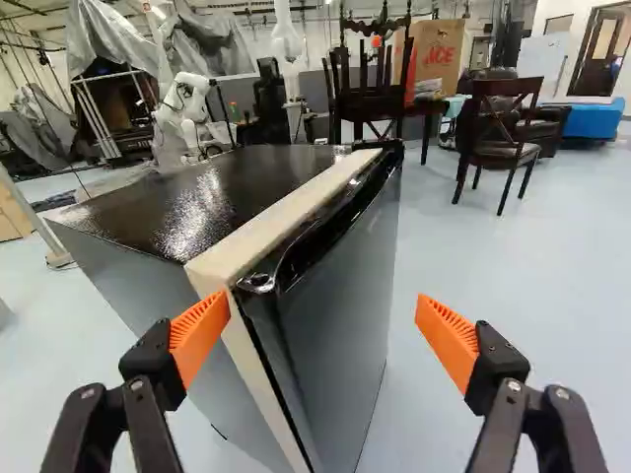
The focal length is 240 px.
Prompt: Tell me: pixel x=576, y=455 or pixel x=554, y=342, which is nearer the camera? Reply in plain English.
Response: When pixel x=576, y=455 and pixel x=554, y=342 are compared by distance to the camera, the closer is pixel x=576, y=455.

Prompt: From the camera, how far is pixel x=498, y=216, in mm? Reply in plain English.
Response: Along the camera's viewing axis, pixel x=498, y=216 is 1785 millimetres out.

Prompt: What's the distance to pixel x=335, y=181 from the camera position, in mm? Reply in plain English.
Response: Along the camera's viewing axis, pixel x=335, y=181 is 329 millimetres out.

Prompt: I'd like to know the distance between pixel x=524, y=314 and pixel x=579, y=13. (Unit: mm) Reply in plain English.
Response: The estimated distance from pixel x=579, y=13 to pixel x=524, y=314 is 7817 millimetres.

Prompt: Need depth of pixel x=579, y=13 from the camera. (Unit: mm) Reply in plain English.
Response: From the viewpoint of this photo, pixel x=579, y=13 is 4571 millimetres away.

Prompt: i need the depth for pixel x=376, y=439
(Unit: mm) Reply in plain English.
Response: The distance from the camera to pixel x=376, y=439 is 720 millimetres.

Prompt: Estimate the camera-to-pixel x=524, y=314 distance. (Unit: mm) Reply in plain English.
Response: The camera sees pixel x=524, y=314 at a depth of 1040 millimetres.

